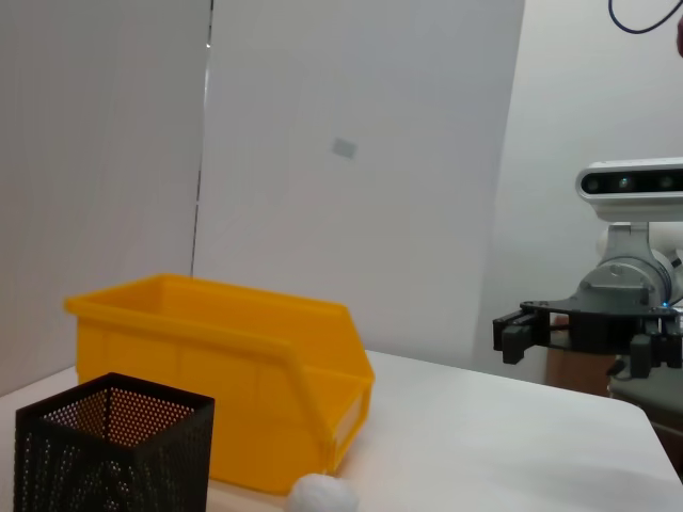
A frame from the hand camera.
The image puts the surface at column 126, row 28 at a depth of 26.9 in.
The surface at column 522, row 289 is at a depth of 105.6 in.
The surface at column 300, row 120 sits 33.7 in from the camera.
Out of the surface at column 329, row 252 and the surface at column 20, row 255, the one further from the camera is the surface at column 329, row 252.
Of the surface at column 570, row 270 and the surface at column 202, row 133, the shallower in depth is the surface at column 202, row 133.
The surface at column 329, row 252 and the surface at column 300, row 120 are 7.1 in apart.
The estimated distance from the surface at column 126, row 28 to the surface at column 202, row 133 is 8.4 in.
